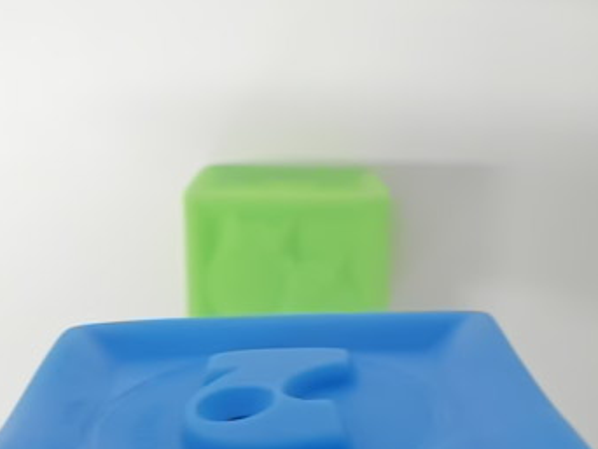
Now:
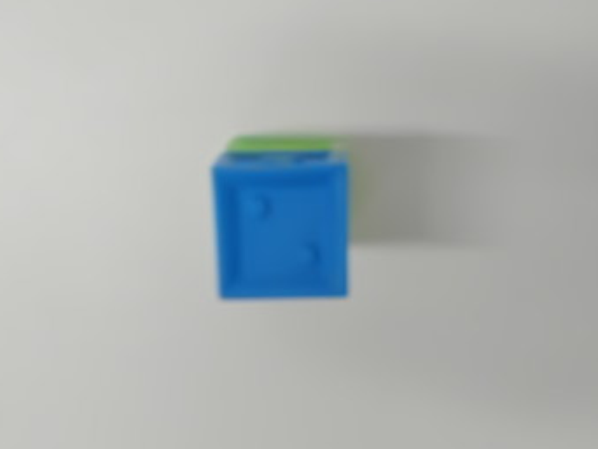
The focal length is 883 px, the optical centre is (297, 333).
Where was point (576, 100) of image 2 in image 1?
out of view
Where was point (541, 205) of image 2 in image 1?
out of view
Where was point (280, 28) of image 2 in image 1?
out of view
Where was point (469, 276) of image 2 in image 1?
[573, 380]
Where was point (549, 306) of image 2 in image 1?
out of view
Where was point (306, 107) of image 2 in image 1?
[321, 118]
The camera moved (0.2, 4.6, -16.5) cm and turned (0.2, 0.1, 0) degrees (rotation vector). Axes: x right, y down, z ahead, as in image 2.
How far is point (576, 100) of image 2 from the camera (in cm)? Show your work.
In image 1: out of view, so can't triangulate
Estimated depth: about 43.8 cm
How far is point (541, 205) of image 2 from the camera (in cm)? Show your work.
In image 1: out of view, so can't triangulate
Estimated depth: about 45.2 cm
